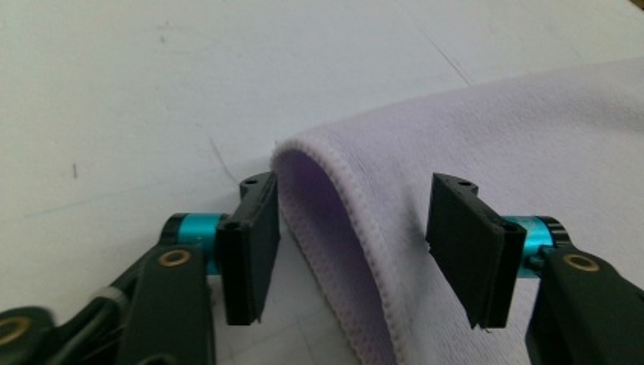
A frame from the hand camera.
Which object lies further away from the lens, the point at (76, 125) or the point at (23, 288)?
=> the point at (76, 125)
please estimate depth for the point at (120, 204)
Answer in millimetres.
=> about 100 mm
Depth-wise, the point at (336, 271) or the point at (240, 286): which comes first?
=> the point at (240, 286)
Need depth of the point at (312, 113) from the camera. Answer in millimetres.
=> about 142 mm
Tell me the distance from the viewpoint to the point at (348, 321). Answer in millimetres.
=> about 90 mm
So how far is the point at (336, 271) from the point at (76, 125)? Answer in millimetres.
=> about 99 mm
